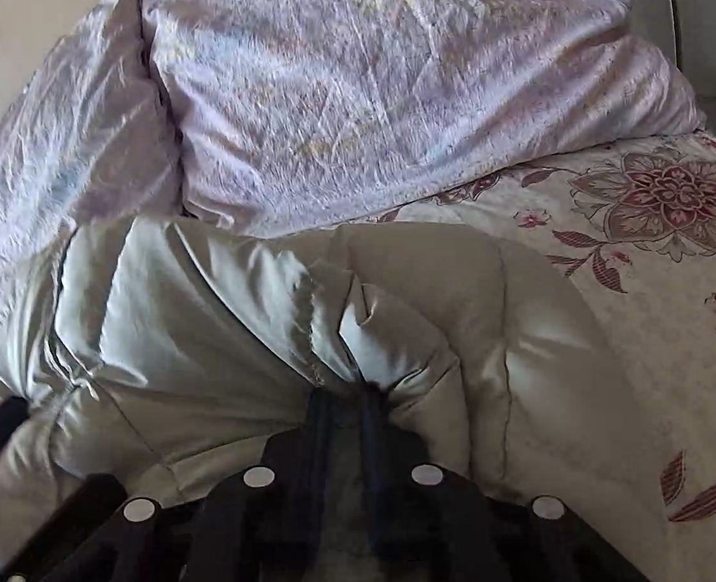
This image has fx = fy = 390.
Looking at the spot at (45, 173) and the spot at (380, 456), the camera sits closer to the spot at (380, 456).
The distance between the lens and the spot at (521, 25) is 268 mm.
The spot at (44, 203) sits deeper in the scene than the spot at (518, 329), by 250 mm.
